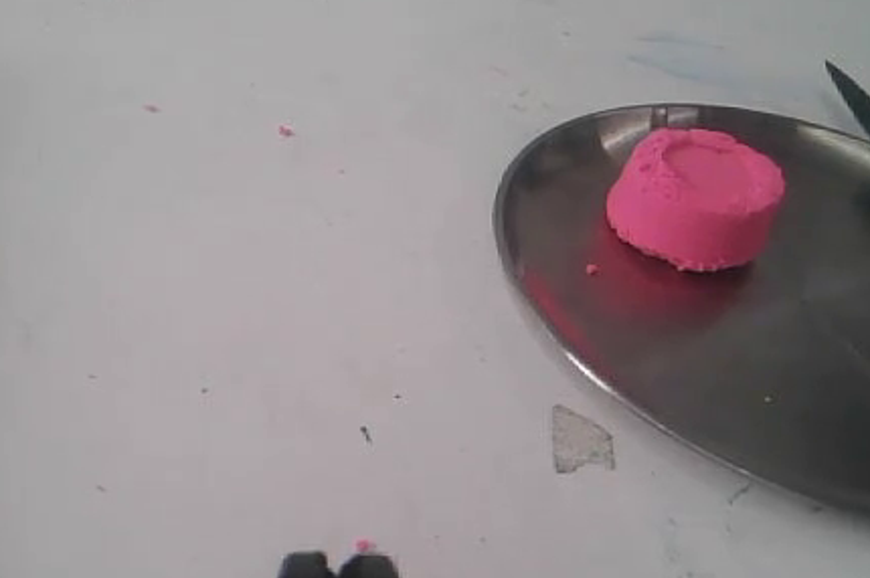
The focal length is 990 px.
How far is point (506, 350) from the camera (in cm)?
36.3
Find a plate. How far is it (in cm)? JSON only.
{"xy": [816, 366], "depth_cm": 37.7}
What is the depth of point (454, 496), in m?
0.309
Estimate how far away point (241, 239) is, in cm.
39.2
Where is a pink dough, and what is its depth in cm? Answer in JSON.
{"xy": [694, 199], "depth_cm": 39.8}
